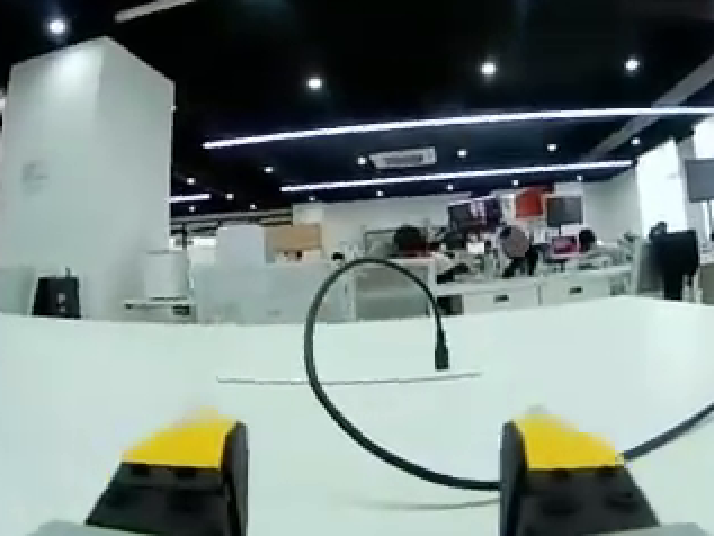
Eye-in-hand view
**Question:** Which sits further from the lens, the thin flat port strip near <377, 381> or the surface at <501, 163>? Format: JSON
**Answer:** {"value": "surface at <501, 163>"}

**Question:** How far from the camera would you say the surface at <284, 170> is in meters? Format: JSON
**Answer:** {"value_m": 5.02}

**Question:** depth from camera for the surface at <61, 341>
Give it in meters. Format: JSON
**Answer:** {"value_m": 0.79}

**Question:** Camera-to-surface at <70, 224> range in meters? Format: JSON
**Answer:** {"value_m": 2.59}

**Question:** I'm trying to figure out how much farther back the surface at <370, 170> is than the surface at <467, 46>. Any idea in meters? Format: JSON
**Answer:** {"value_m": 1.28}

